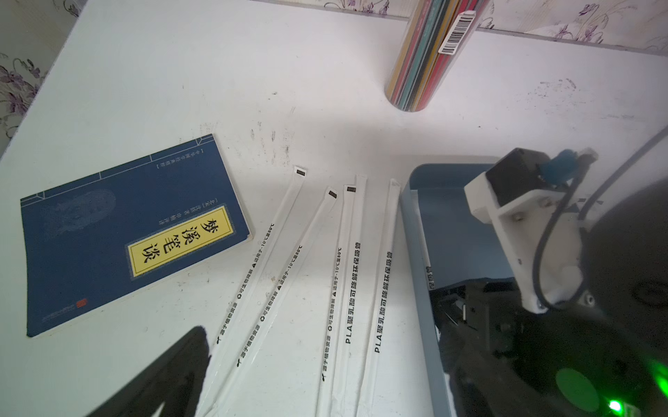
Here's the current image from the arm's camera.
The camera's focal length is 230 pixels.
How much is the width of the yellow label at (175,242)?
approx. 3 centimeters

